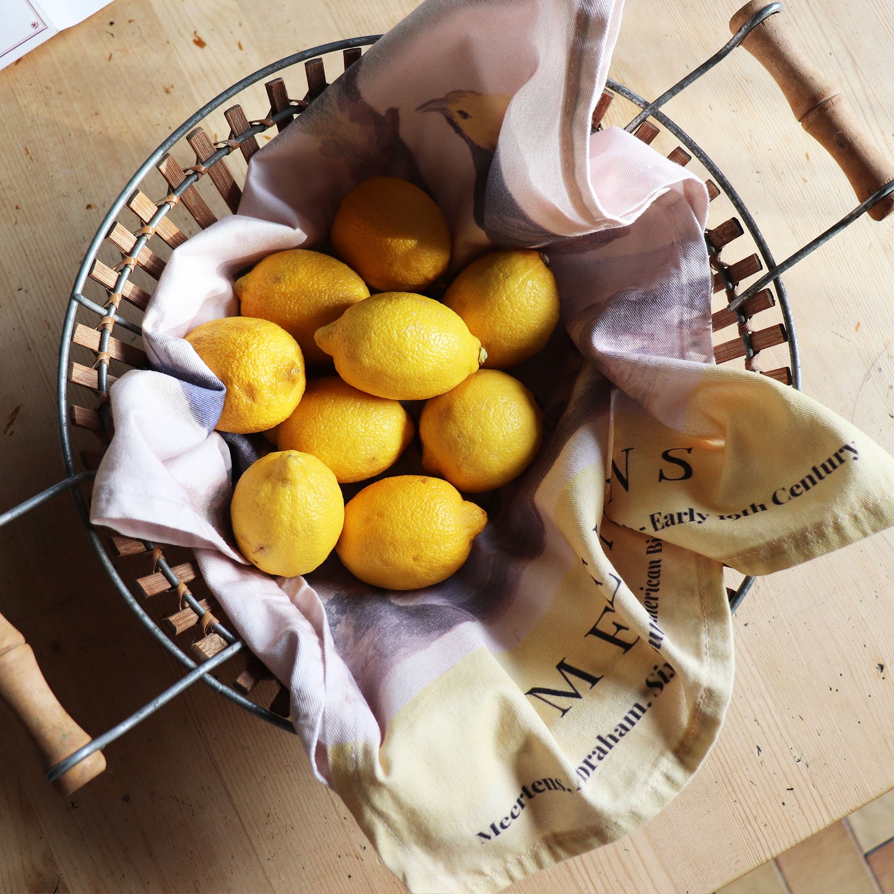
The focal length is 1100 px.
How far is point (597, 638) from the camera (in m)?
0.534
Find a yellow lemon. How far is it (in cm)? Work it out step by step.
Location: (401, 347)
Edge pixels: (313, 336), (485, 356)
Span in pixels = sqrt((485 - 313)^2 + (356 - 336)^2) = 173 px
Real span ≈ 8.3 cm
Depth = focal length * real span / span in pixels = 1100 * 8.3 / 173 = 52.8 cm
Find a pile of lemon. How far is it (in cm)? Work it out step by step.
Location: (377, 388)
Edge pixels: (315, 567), (434, 202)
Span in pixels = sqrt((434 - 315)^2 + (567 - 202)^2) = 384 px
Real span ≈ 19.2 cm
Depth = focal length * real span / span in pixels = 1100 * 19.2 / 384 = 55.0 cm
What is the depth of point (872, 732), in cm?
65.1
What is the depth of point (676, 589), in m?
0.536
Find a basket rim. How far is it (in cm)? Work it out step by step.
Location: (127, 196)
Edge pixels: (62, 432), (706, 158)
Span in pixels = sqrt((706 - 62)^2 + (432 - 158)^2) = 700 px
Real span ≈ 33.9 cm
Depth = focal length * real span / span in pixels = 1100 * 33.9 / 700 = 53.3 cm
